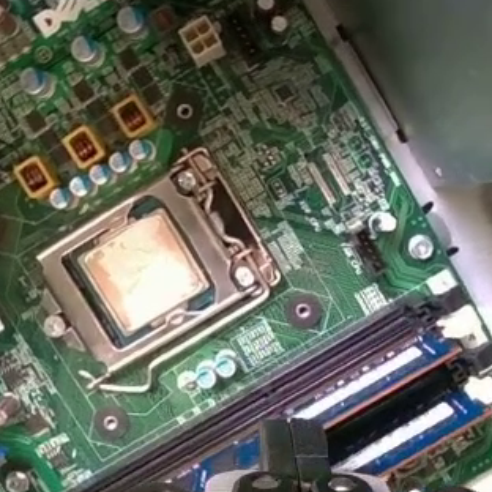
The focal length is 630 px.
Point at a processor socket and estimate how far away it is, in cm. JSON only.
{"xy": [167, 267], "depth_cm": 19.9}
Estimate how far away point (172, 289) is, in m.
0.20
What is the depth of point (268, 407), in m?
0.20
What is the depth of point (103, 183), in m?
0.20
